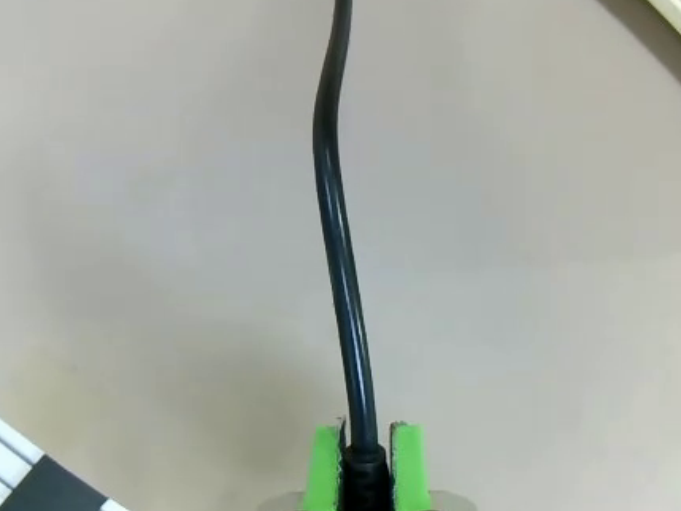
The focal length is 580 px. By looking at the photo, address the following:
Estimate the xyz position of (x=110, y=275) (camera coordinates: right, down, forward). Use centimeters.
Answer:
(-11.2, 0.8, 26.5)

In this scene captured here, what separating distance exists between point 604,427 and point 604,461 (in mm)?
22

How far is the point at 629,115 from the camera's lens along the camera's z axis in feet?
1.06

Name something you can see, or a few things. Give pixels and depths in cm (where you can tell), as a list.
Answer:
- cable (342, 230)
- table (86, 151): 26.5 cm

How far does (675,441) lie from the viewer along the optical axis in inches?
12.78

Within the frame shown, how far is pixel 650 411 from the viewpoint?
12.61 inches

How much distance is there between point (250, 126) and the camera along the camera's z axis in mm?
281

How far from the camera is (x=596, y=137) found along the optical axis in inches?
12.49

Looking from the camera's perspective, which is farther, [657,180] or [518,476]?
[657,180]

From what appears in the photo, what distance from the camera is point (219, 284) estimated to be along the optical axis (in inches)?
10.84

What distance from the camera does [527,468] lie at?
30.3cm

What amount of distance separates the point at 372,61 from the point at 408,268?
0.366 feet

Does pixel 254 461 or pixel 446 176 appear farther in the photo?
pixel 446 176

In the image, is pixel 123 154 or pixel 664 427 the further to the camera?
pixel 664 427

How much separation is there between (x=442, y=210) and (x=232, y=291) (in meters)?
0.12

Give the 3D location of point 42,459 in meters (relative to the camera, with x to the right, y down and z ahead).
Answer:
(-0.227, 0.149, 0.375)

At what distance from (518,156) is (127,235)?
21.0 cm

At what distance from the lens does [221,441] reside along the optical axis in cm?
27.2
